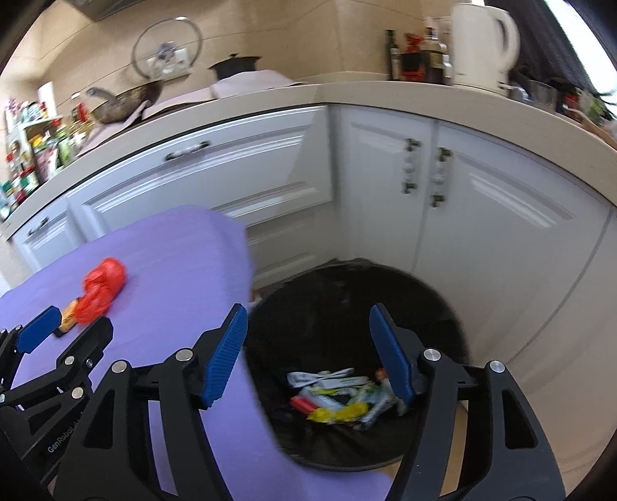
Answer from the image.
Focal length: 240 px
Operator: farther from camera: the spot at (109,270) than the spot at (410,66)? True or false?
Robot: false
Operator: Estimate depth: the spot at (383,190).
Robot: 55.5 centimeters from the camera.
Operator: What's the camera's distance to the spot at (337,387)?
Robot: Looks like 32.9 centimeters.
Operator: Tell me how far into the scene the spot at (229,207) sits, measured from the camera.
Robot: Close to 63.1 centimeters.
